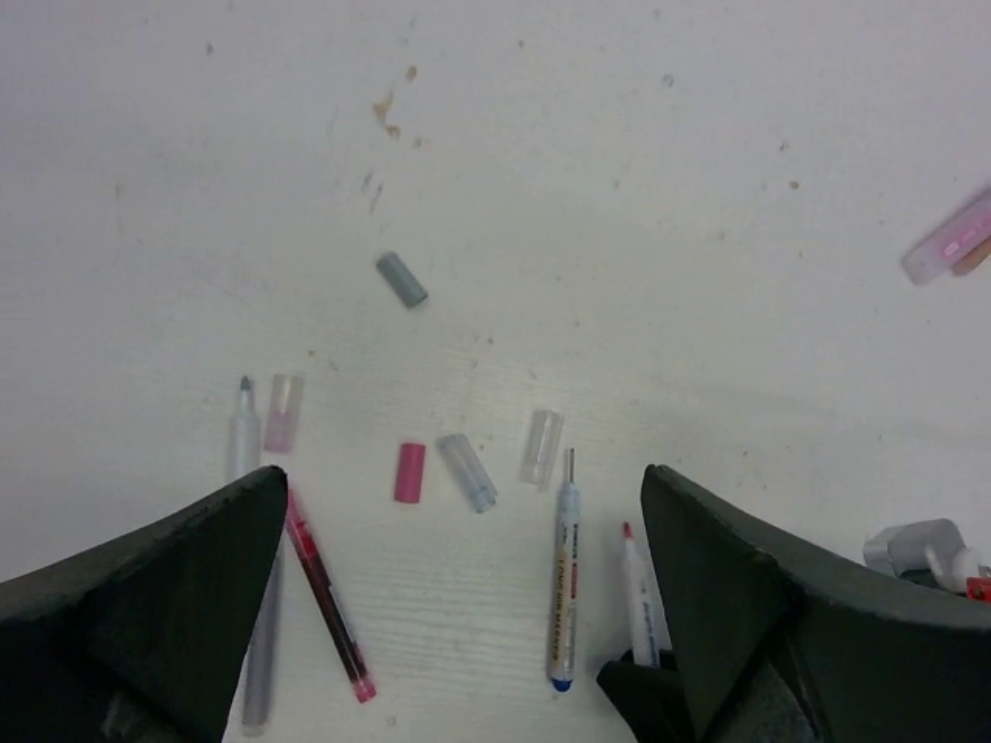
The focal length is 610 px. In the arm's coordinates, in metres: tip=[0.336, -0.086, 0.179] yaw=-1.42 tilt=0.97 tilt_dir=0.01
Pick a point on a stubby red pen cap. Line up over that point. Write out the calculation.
Stubby red pen cap: at (411, 452)
Going straight down, the gripper lands at: (416, 460)
Gap right in the image ~ -0.003 m
Gap up in the image ~ 0.005 m
Image right, in the arm's axes = (cos(yaw), sin(yaw)) = (cos(-1.42), sin(-1.42)) = (0.150, -0.989)
Image up, in the arm's axes = (-sin(yaw), cos(yaw)) = (0.989, 0.150)
Move = gap right * image right + gap up * image up = -0.003 * (0.150, -0.989) + 0.005 * (0.989, 0.150) = (0.004, 0.004) m
Goal = tip + move = (0.336, -0.086) + (0.004, 0.004) = (0.340, -0.082) m
Length of the move = sqrt(0.004**2 + 0.004**2) = 0.006 m
Lined up already (within 0.02 m)? 0.006 < 0.02, so yes
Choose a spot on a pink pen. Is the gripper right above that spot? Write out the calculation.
Pink pen: at (298, 527)
Going straight down, the gripper lands at: (416, 460)
Gap right in the image ~ -0.057 m
Gap up in the image ~ -0.032 m
Image right, in the arm's axes = (cos(yaw), sin(yaw)) = (cos(-1.42), sin(-1.42)) = (0.150, -0.989)
Image up, in the arm's axes = (-sin(yaw), cos(yaw)) = (0.989, 0.150)
Move = gap right * image right + gap up * image up = -0.057 * (0.150, -0.989) + (-0.032) * (0.989, 0.150) = (-0.040, 0.052) m
Goal = tip + move = (0.336, -0.086) + (-0.040, 0.052) = (0.296, -0.034) m
Length of the move = sqrt((-0.040)**2 + 0.052**2) = 0.066 m
Lined up (within 0.02 m)? 0.066 >= 0.02, so no
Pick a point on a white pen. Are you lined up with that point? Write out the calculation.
White pen: at (569, 506)
Going straight down, the gripper lands at: (416, 460)
Gap right in the image ~ 0.081 m
Gap up in the image ~ -0.024 m
Image right, in the arm's axes = (cos(yaw), sin(yaw)) = (cos(-1.42), sin(-1.42)) = (0.150, -0.989)
Image up, in the arm's axes = (-sin(yaw), cos(yaw)) = (0.989, 0.150)
Move = gap right * image right + gap up * image up = 0.081 * (0.150, -0.989) + (-0.024) * (0.989, 0.150) = (-0.012, -0.084) m
Goal = tip + move = (0.336, -0.086) + (-0.012, -0.084) = (0.324, -0.170) m
Length of the move = sqrt((-0.012)**2 + (-0.084)**2) = 0.085 m
Lined up (within 0.02 m)? 0.085 >= 0.02, so no
